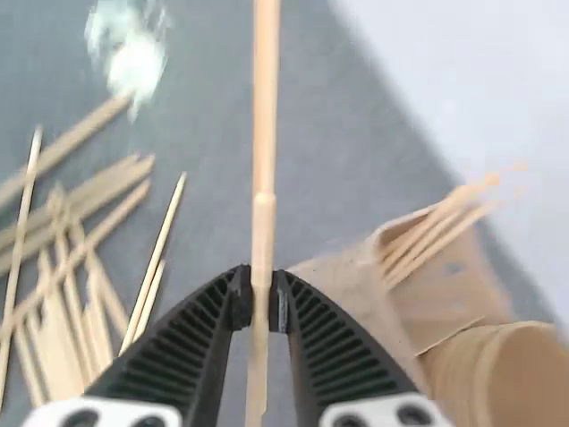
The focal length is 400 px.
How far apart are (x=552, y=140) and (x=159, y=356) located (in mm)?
396

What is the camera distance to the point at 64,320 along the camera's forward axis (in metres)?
0.298

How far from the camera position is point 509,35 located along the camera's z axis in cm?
34.2

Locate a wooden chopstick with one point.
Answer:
(264, 160)

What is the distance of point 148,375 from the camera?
0.084 metres

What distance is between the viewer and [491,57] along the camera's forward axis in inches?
14.28

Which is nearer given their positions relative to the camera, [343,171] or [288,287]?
[288,287]

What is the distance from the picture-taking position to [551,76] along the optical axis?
335 millimetres

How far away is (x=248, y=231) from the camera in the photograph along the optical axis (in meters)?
0.366

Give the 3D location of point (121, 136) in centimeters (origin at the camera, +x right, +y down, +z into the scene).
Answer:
(-13.9, -6.6, 35.0)

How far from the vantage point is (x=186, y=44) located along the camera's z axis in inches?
15.55

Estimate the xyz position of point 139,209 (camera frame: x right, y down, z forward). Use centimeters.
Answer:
(-12.1, -0.3, 33.9)

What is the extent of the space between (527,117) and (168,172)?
0.329m

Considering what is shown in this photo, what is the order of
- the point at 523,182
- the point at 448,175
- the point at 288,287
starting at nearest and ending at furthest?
1. the point at 288,287
2. the point at 523,182
3. the point at 448,175

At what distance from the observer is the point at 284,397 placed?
13.22 inches

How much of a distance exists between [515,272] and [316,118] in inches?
11.54

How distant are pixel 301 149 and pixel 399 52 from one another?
151 millimetres

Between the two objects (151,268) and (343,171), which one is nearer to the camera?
(151,268)
